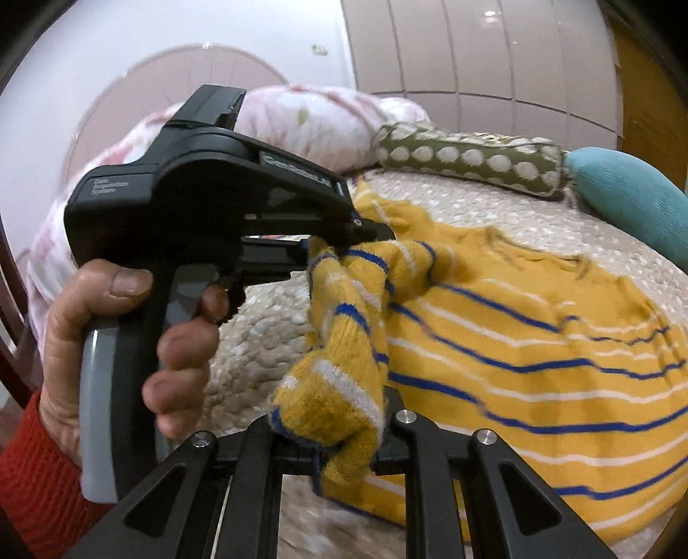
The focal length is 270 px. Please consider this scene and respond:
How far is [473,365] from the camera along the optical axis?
0.495 feet

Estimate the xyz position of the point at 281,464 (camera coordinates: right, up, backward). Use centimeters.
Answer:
(-1.7, -5.3, -6.7)

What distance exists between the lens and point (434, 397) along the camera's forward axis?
14.1 cm

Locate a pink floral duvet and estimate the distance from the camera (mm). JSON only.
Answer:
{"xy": [310, 124], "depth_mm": 430}

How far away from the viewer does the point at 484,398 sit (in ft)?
0.44

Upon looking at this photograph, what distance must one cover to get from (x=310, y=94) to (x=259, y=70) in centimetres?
105.8

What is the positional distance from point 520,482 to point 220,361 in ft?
0.67

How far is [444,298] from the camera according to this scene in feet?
0.61

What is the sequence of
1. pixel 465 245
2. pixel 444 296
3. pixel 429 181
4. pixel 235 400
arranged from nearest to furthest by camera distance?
pixel 235 400, pixel 444 296, pixel 465 245, pixel 429 181

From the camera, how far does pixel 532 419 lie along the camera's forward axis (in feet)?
0.37

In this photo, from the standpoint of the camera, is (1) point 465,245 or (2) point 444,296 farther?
(1) point 465,245

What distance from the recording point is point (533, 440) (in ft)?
0.34

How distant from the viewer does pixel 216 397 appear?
0.16m

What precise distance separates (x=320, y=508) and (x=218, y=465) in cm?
7.7

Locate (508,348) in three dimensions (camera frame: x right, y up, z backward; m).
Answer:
(0.116, -0.040, -0.152)

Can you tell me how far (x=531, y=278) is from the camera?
0.19 meters

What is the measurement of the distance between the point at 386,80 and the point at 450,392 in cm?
232.3

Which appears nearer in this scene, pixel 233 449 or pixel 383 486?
pixel 233 449

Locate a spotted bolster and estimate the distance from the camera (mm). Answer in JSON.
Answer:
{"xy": [469, 157], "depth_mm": 419}
